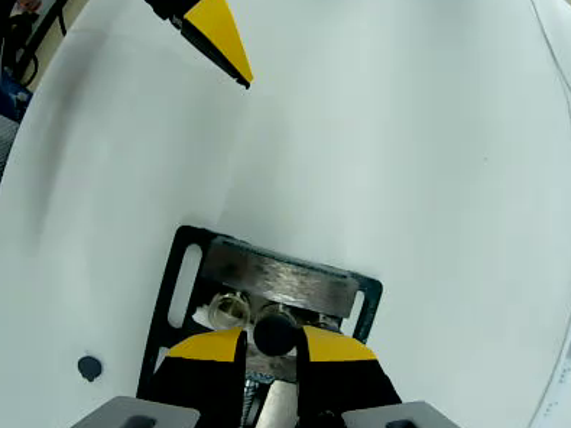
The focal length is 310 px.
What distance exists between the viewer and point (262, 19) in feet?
0.678

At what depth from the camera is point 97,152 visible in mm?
189

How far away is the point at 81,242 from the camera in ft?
0.600

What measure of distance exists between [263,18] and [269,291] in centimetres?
20.2

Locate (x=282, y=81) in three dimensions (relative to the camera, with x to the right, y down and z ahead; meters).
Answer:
(-0.001, -0.093, 0.203)

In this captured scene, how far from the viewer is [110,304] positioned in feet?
0.593

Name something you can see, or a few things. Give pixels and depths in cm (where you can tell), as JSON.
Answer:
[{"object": "dark vise", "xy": [288, 275], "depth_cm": 14.9}, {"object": "dark rubber stopper", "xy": [276, 330], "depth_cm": 12.6}, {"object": "glass vial", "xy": [226, 311]}]

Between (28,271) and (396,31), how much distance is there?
1.191 ft

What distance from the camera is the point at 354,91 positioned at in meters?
0.205

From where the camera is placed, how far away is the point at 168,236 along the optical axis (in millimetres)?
188

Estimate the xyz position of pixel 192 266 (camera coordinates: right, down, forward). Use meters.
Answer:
(-0.058, 0.034, 0.186)

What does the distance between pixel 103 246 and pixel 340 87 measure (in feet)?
0.663

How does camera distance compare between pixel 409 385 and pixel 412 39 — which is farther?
pixel 412 39

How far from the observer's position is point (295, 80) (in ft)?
0.667

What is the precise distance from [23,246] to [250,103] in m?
0.214

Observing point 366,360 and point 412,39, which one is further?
point 412,39

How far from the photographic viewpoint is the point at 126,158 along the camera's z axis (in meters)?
0.190

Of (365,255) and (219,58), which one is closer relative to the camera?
(219,58)
